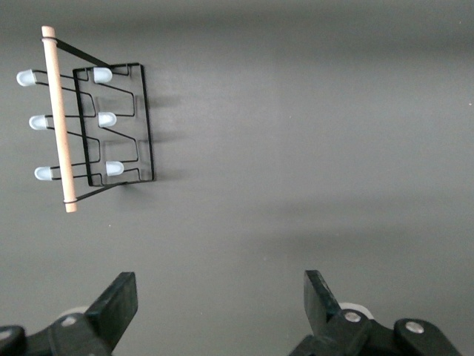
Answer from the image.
Relative to where the gripper currently aims, the rod at [49, 44] lies 24.1 cm to the left and 22.4 cm up.
Along the gripper's pointing direction, the rod at [49, 44] lies ahead of the fingertips by 23.2 cm.
